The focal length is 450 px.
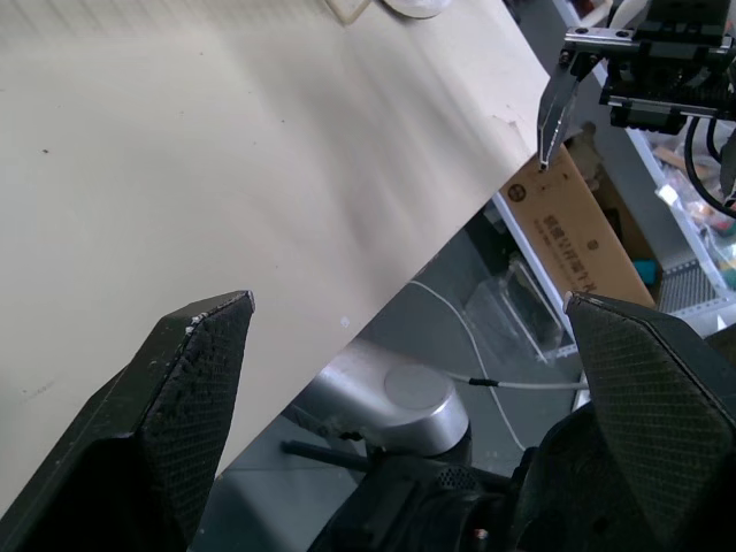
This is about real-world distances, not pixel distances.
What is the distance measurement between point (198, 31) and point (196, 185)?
0.290 feet

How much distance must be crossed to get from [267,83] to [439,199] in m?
0.136

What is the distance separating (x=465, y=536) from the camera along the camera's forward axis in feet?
0.915

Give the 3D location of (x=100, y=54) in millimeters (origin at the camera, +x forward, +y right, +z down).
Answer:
(174, -104, -85)

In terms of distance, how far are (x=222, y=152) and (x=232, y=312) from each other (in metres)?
0.130

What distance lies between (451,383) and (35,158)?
366 mm

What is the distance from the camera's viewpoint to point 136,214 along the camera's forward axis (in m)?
0.159

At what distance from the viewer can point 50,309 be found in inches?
5.14

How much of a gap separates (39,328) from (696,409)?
153 millimetres

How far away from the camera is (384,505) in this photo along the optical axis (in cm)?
31.9

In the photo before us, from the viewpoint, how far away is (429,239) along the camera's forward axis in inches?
11.21

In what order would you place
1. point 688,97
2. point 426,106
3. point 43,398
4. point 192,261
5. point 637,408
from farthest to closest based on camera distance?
point 426,106 → point 688,97 → point 192,261 → point 43,398 → point 637,408

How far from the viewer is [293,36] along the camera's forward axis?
26.7cm

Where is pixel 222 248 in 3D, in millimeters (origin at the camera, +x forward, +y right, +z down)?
(179, -57, -10)

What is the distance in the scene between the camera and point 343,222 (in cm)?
23.5

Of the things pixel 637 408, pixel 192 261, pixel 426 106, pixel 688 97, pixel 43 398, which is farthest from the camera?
pixel 426 106

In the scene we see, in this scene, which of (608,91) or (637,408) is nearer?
(637,408)

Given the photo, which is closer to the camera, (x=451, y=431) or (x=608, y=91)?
(x=608, y=91)

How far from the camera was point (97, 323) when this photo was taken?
5.41 inches

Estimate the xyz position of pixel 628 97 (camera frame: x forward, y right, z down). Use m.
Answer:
(0.255, 0.148, -0.101)

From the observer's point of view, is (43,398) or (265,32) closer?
(43,398)

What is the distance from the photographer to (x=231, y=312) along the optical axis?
89mm

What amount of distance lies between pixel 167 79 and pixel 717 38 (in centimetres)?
26.3
